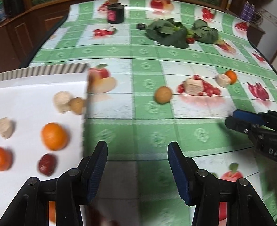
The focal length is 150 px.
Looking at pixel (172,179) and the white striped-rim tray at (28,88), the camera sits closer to pixel (172,179).
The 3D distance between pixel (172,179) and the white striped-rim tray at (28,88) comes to 27.2 cm.
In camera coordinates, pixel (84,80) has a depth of 22.7 cm.
